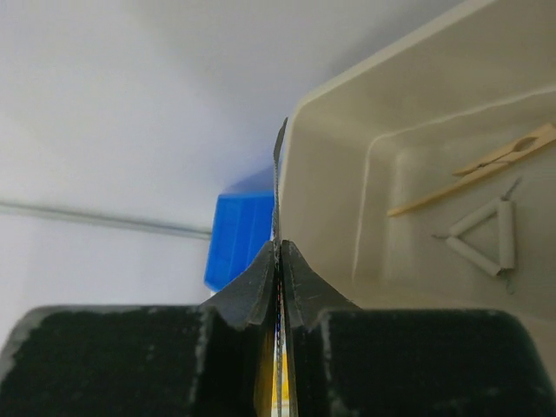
Fingertips to the wooden clamp stick at (533, 142), what's the distance?

around 25 centimeters

